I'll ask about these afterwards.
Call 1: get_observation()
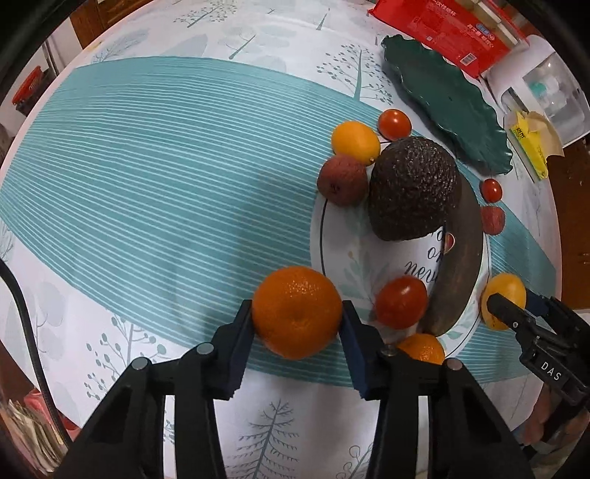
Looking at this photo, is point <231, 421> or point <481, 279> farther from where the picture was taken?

Point <481, 279> is the farther one.

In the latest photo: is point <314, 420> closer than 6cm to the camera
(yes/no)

no

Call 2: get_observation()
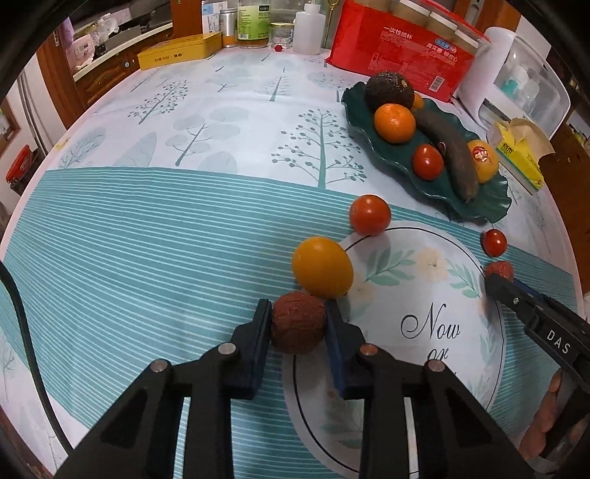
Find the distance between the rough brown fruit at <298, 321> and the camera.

Its depth is about 10.3cm.

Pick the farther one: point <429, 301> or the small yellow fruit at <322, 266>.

Farther: point <429, 301>

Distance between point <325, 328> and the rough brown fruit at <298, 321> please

Estimated: 1.4cm.

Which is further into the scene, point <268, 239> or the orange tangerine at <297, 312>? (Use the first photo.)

My answer is point <268, 239>.

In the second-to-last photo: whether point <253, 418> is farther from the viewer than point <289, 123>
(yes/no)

no

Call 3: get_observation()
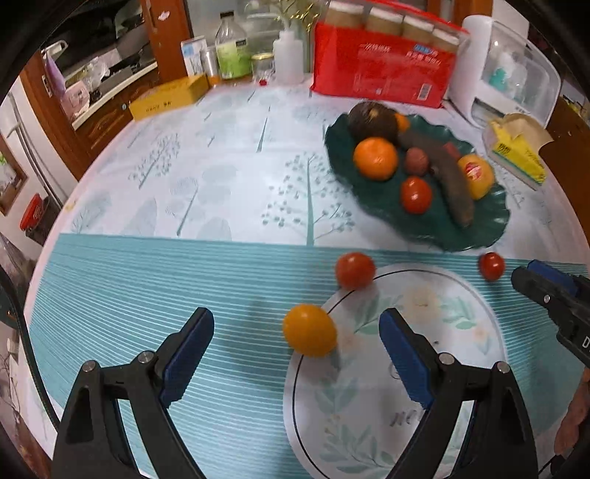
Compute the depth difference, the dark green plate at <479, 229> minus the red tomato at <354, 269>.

2.3cm.

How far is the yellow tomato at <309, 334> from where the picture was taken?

The camera is 12.6cm from the yellow tomato at <309, 334>.

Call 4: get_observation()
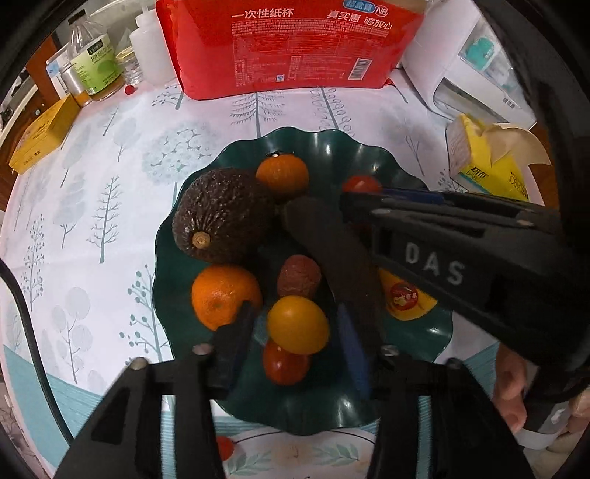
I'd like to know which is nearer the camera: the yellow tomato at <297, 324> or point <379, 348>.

Point <379, 348> is nearer.

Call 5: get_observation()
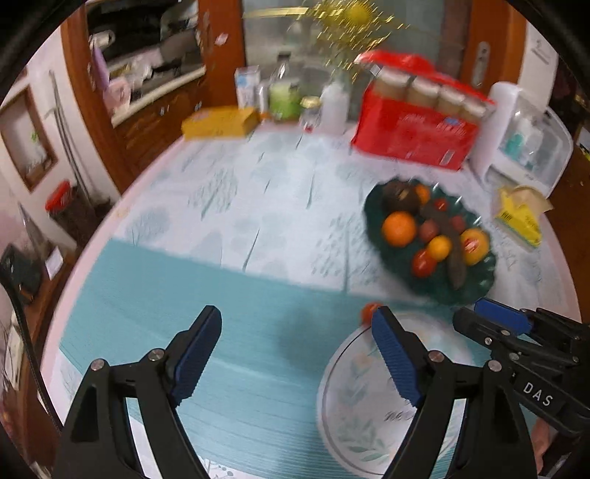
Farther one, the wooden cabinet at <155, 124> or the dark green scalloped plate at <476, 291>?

That's the wooden cabinet.

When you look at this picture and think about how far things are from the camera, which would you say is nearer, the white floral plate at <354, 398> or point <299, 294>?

Pretty sure it's the white floral plate at <354, 398>.

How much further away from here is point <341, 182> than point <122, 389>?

Estimated 32.6cm.

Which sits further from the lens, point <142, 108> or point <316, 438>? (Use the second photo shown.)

Point <142, 108> is further away.

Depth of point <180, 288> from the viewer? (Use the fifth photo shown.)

About 26.1cm from the camera.

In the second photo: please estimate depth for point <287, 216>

Roughly 15.8cm from the viewpoint.

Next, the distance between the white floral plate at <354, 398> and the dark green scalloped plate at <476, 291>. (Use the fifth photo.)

Straight line: 21.3cm.

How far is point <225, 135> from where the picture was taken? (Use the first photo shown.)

14.0cm, roughly.

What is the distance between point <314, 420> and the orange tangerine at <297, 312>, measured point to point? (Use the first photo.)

It comes to 9.3cm.

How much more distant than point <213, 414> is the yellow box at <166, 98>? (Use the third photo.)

About 22.9cm.

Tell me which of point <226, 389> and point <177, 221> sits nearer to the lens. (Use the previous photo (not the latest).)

Point <226, 389> is nearer.

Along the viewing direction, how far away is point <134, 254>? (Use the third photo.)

Its depth is about 19.1cm.

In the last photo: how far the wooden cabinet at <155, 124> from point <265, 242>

Around 140.3cm.

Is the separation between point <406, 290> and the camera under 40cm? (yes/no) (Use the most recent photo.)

yes

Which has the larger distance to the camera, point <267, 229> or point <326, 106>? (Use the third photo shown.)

point <326, 106>

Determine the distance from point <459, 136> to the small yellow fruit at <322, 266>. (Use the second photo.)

About 23.6cm, straight-line.

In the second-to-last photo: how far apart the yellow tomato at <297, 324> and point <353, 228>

The distance is about 7.8cm.

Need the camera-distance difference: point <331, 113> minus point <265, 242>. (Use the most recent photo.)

Point <331, 113> is 14.9cm farther back.

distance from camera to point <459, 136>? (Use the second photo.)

It's 18.4cm away.

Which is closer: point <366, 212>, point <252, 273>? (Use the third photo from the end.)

Closer: point <252, 273>

